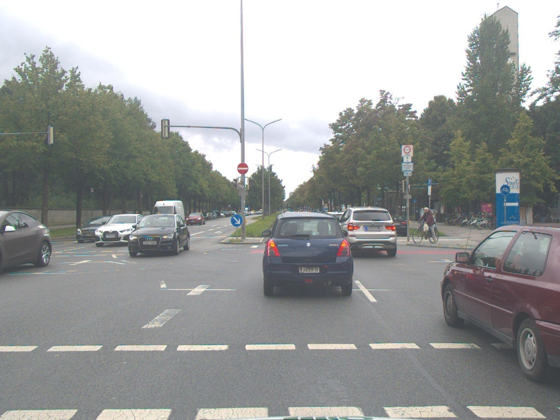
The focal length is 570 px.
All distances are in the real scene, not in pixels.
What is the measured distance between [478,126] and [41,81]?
42996 mm

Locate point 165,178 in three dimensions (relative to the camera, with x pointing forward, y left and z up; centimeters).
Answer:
(6606, 1332, 346)

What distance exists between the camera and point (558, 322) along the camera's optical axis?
4.68 m

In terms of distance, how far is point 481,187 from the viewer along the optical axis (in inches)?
1719

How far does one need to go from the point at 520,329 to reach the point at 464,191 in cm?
4760

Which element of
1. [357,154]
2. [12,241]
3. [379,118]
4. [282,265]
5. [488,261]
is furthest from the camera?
[357,154]

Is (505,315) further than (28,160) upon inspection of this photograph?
No

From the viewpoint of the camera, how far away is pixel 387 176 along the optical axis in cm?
4280

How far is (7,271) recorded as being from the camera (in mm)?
14617

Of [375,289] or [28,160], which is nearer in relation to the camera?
[375,289]

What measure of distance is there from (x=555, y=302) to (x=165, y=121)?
27.1 meters

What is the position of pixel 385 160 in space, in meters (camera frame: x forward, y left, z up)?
(43.28, -8.14, 3.60)

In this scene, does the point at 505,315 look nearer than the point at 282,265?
Yes

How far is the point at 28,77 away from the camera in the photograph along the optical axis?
40.4m

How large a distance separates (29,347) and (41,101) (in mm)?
39617

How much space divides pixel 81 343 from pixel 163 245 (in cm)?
1287

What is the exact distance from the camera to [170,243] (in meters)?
19.6

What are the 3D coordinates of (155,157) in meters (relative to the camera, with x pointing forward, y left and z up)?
(67.89, 14.84, 5.99)

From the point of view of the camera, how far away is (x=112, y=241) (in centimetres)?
2702

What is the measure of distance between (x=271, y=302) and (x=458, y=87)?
194 feet

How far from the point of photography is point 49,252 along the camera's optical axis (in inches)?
669

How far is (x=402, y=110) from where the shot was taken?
42938 millimetres

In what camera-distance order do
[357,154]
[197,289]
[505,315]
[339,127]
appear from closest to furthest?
1. [505,315]
2. [197,289]
3. [357,154]
4. [339,127]
